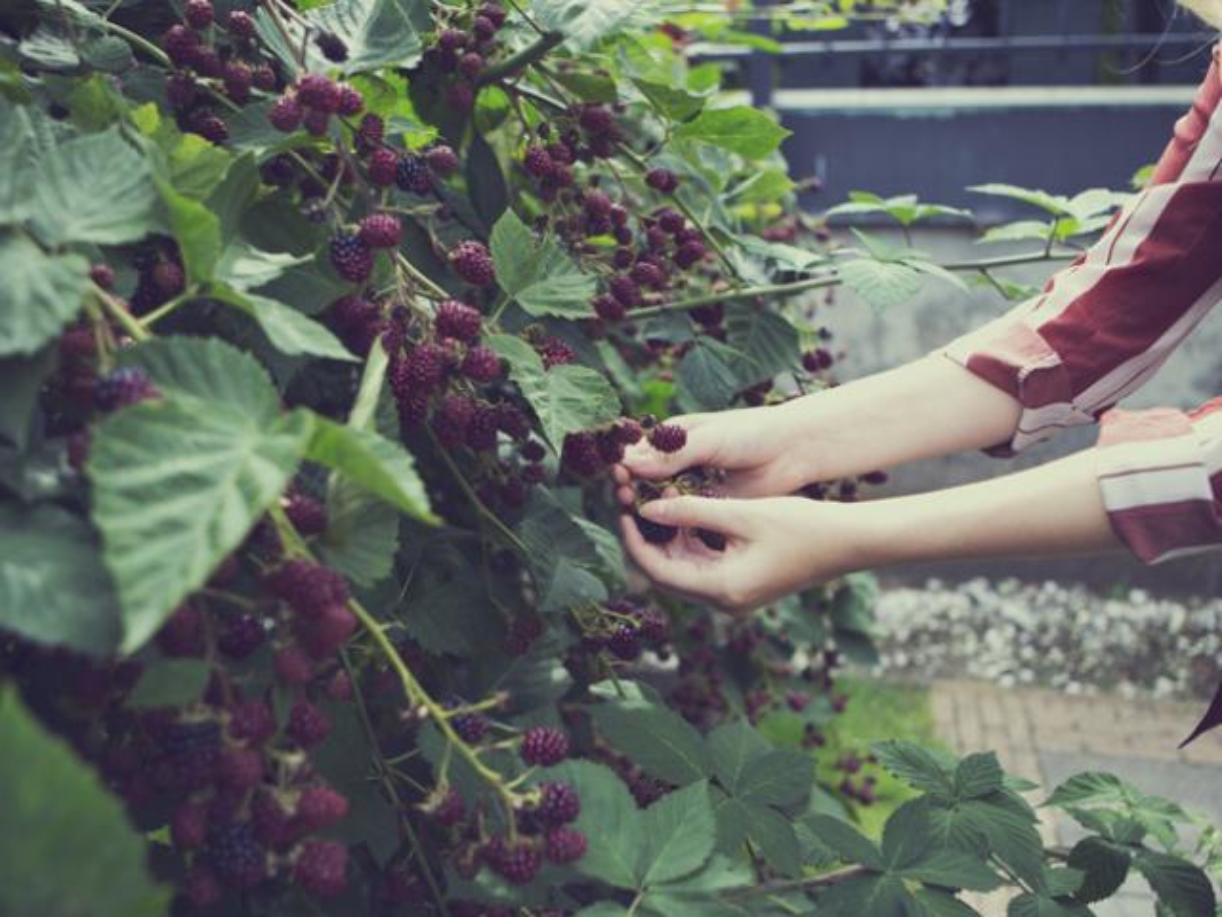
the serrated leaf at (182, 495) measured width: 0.08 metres
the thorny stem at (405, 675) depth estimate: 0.97 metres
